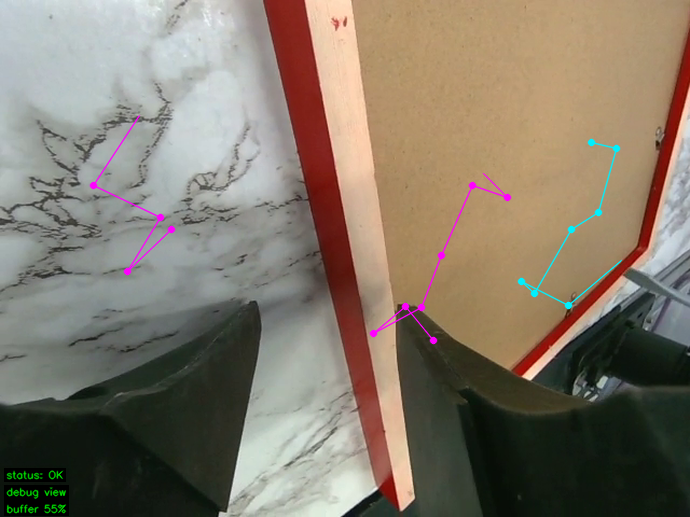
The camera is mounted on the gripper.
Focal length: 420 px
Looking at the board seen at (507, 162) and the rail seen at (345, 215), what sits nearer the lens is the rail.
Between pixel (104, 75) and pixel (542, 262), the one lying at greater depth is pixel (542, 262).
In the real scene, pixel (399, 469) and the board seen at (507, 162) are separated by 7 inches, point to point.
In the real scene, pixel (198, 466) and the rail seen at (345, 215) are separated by 3 inches, point to point.
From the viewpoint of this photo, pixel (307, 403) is 7 inches away.
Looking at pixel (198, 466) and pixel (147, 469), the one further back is pixel (198, 466).
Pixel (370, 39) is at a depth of 5 inches.
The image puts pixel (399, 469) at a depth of 9 inches.
